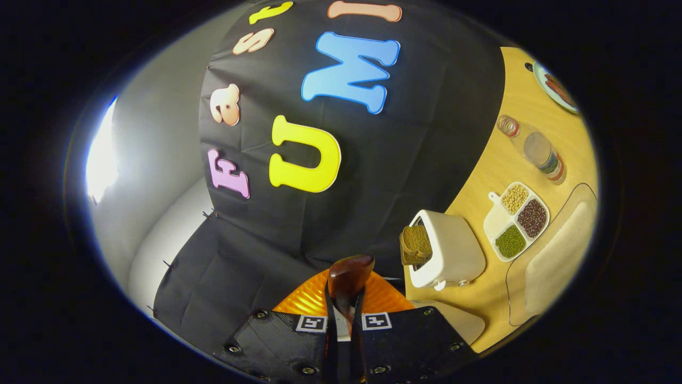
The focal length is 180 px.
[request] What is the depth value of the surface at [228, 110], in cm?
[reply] 55.9 cm
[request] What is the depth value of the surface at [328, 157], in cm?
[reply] 58.6 cm
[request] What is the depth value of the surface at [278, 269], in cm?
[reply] 77.2 cm
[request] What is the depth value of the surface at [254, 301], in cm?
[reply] 76.6 cm
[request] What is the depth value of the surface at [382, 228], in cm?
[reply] 69.3 cm
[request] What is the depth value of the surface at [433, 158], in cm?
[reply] 49.4 cm
